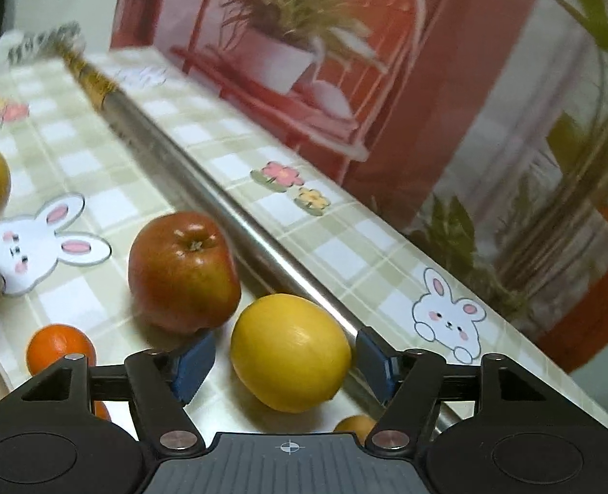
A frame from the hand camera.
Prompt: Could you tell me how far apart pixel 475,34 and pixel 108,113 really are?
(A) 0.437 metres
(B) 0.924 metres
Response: (A)

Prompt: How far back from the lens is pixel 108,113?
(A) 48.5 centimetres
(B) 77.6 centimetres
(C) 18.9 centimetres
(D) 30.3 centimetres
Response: (D)

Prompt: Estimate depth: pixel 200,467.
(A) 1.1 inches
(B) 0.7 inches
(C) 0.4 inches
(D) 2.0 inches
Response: (D)

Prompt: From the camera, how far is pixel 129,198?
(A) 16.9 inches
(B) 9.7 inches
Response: (B)

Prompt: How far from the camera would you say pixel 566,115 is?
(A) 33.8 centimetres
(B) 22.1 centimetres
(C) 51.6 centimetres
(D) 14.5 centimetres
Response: (A)

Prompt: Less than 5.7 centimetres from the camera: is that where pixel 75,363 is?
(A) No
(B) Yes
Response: (A)

